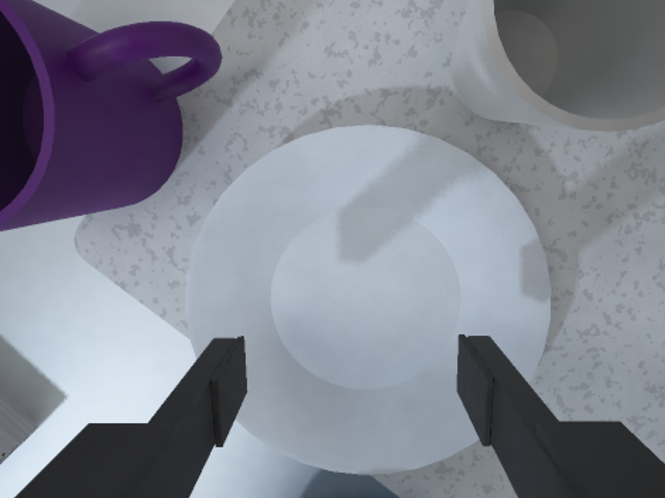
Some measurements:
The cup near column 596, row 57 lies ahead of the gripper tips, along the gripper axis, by 0.7 inches.
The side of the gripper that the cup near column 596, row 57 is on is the right.
